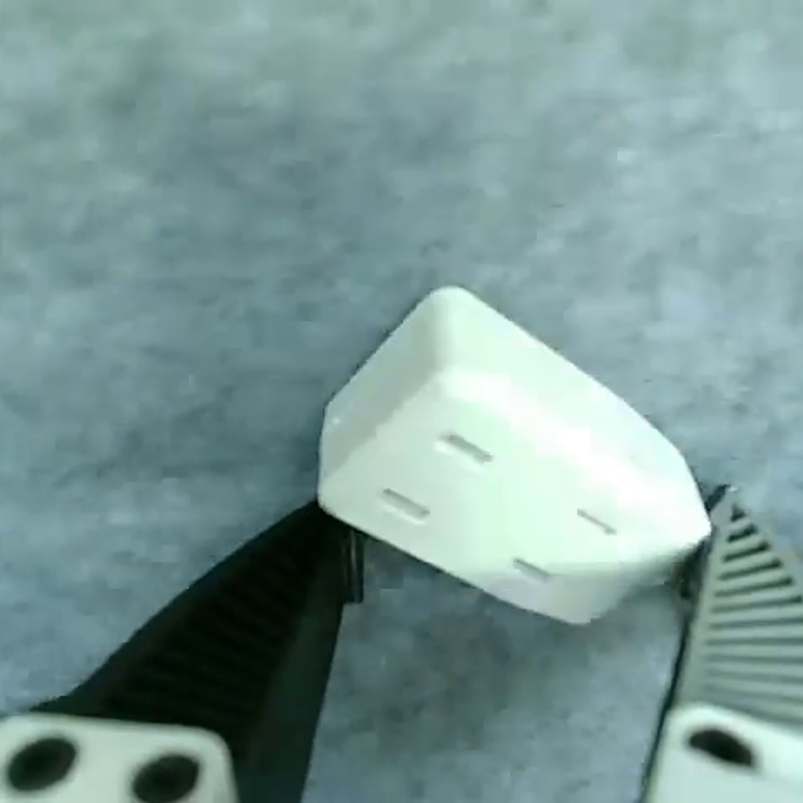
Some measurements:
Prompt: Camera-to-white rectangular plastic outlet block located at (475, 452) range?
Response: In this image, the depth of the white rectangular plastic outlet block located at (475, 452) is roughly 0.101 m.

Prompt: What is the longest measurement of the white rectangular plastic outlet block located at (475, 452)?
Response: The longest side of the white rectangular plastic outlet block located at (475, 452) is approximately 0.056 m.

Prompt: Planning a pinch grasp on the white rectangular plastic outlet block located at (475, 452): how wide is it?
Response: The white rectangular plastic outlet block located at (475, 452) is roughly 0.037 m across.

